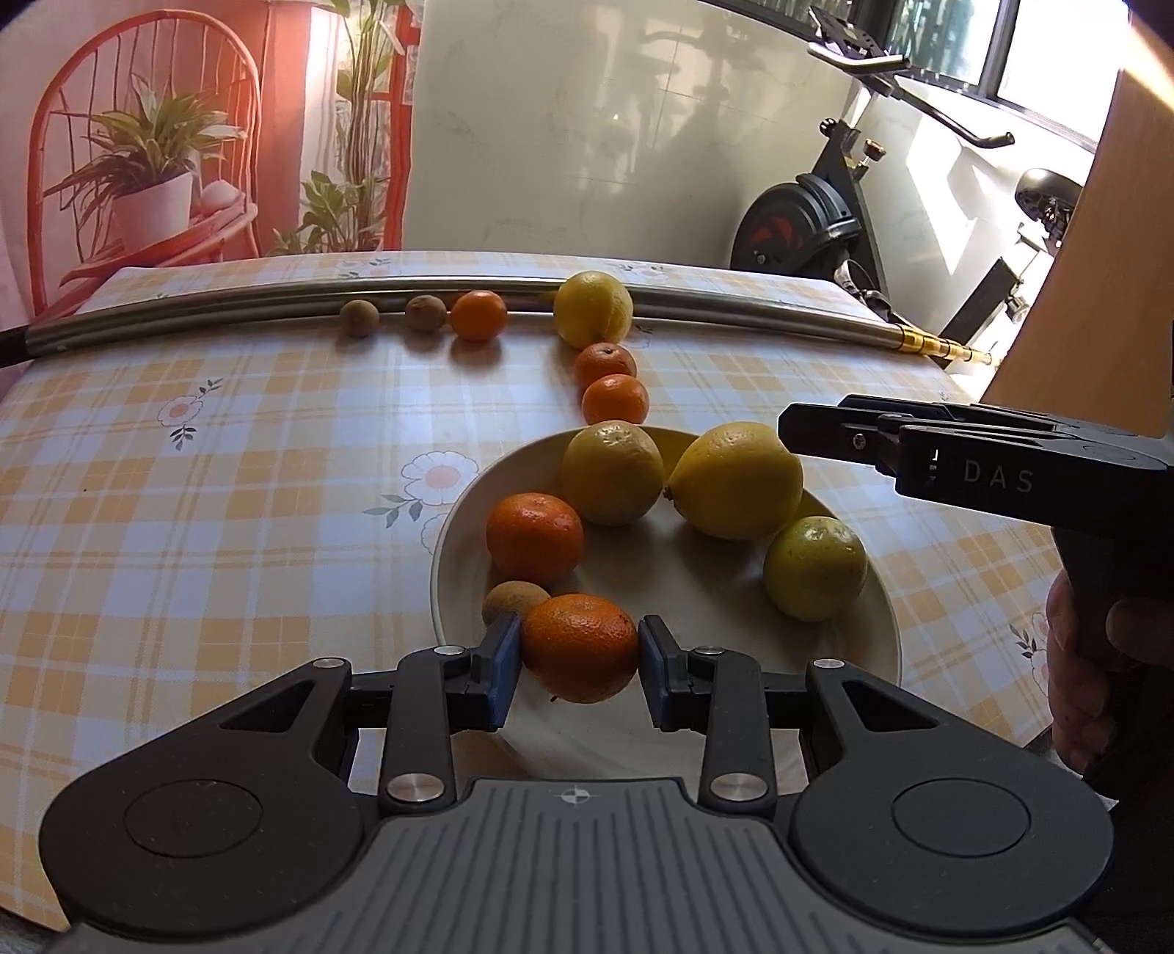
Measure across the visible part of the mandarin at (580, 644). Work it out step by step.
Actual size ≈ 2.9 cm
Endpoints: (580, 594), (580, 703)
Size in pixels = 703 - 594 = 109 px
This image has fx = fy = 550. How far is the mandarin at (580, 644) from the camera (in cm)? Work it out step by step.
Distance from the camera = focal length * actual size / size in pixels = 550 * 2.9 / 109 = 14.6 cm
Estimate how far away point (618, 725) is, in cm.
18.5
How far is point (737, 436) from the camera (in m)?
0.24
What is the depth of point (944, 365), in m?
0.54
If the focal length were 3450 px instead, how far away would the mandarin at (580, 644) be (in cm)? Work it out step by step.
Distance from the camera = focal length * actual size / size in pixels = 3450 * 2.9 / 109 = 91.8 cm
